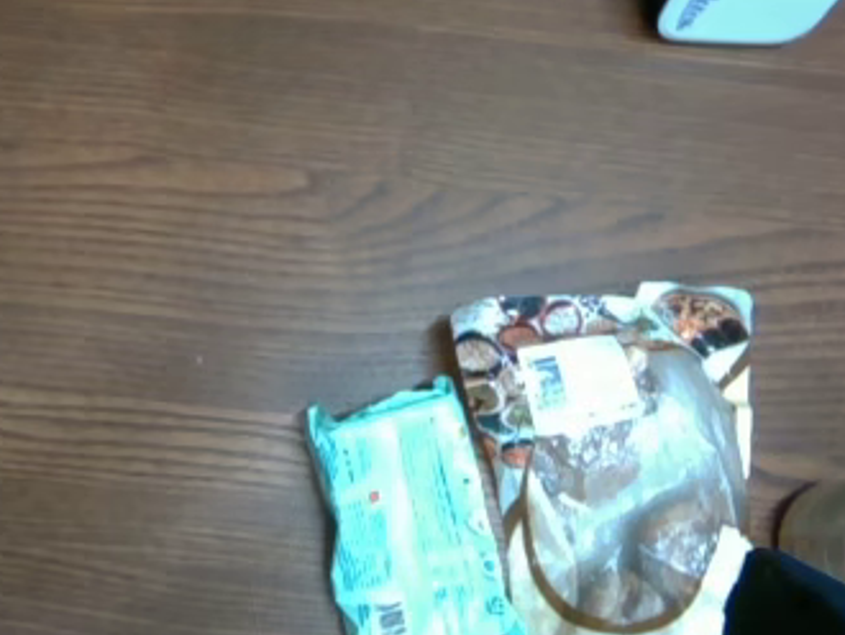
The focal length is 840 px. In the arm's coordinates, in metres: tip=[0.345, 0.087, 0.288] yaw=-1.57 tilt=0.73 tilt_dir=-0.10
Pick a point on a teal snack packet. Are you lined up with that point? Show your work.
Teal snack packet: pixel (418, 587)
Going straight down, the gripper lands at: (274, 533)
Gap right in the image ≈ 0.062 m
Gap up in the image ≈ -0.022 m
Image right, in the arm's axes = (cos(yaw), sin(yaw)) = (cos(-1.57), sin(-1.57)) = (0.001, -1.000)
Image up, in the arm's axes = (-sin(yaw), cos(yaw)) = (1.000, 0.001)
Move = gap right × image right + gap up × image up = 0.062 × (0.001, -1.000) + (-0.022) × (1.000, 0.001) = (-0.022, -0.062) m
Target = tip + move = (0.345, 0.087) + (-0.022, -0.062) = (0.323, 0.025) m
Distance to move = √((-0.022)² + (-0.062)²) = 0.066 m
Lined up (within 0.02 m)? 0.066 ≥ 0.02, so no
